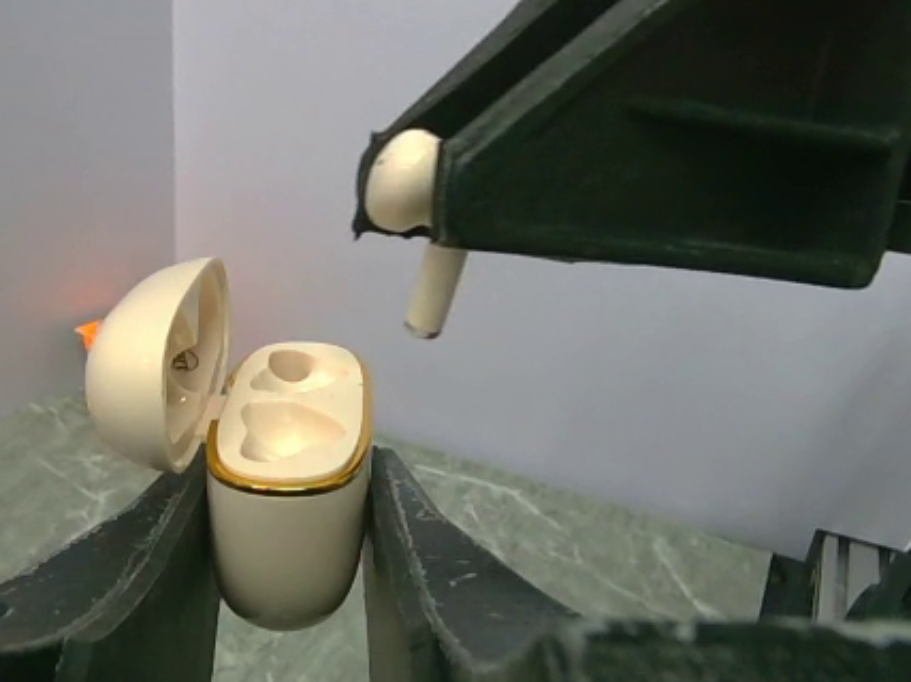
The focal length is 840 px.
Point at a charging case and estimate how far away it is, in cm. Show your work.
Location: (284, 425)
Edges: (141, 281), (355, 563)
Size in the image = sqrt((355 - 141)**2 + (563 - 281)**2) = 354 px
True size ~ 5.1 cm
Distance = focal length * true size / size in the image = 840 * 5.1 / 354 = 12.1 cm
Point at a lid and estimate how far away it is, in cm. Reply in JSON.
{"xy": [156, 359], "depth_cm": 10.7}
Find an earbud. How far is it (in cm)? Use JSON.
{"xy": [400, 195], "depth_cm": 12.3}
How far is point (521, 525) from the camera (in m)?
0.712
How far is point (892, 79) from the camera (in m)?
0.133
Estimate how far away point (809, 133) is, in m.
0.134
